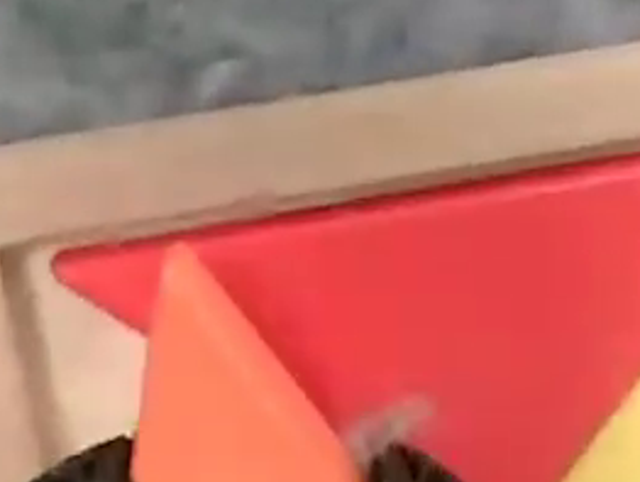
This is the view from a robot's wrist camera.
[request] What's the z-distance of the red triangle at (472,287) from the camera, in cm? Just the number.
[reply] 14
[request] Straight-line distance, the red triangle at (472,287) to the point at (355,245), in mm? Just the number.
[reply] 17
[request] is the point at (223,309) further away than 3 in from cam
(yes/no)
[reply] yes
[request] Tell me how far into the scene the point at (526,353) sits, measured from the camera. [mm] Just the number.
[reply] 148
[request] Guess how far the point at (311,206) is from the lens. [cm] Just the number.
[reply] 14
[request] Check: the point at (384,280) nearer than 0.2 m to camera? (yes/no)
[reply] yes
